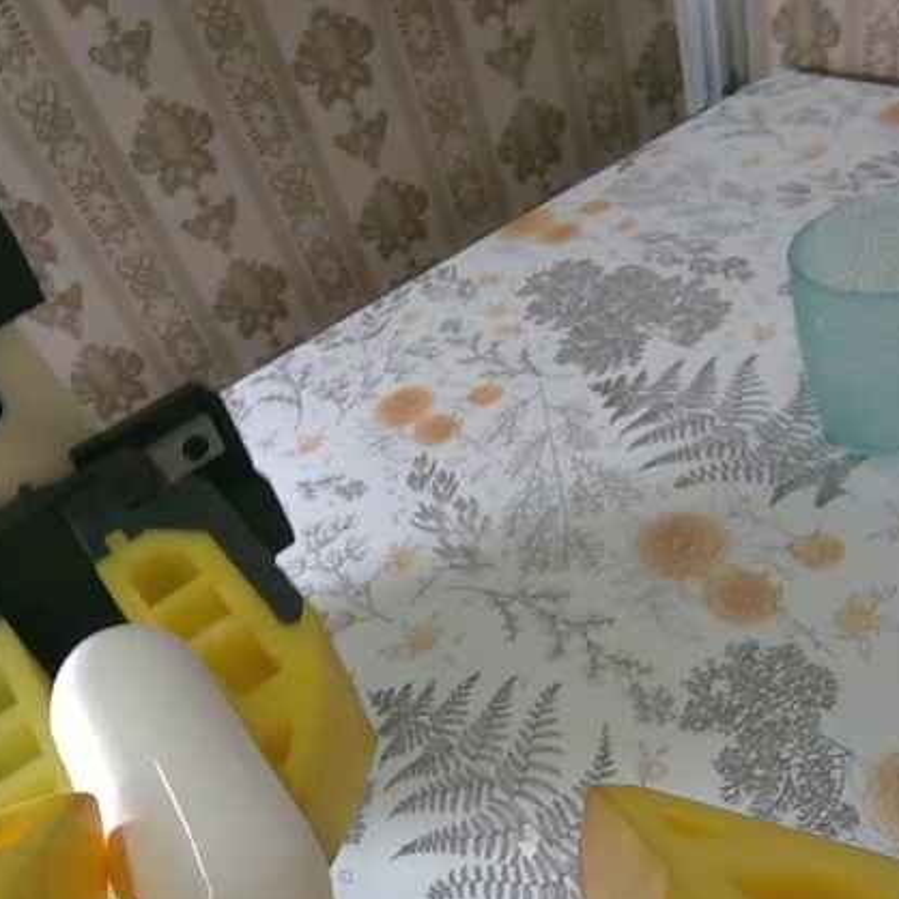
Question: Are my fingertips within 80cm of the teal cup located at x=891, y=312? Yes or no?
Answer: yes

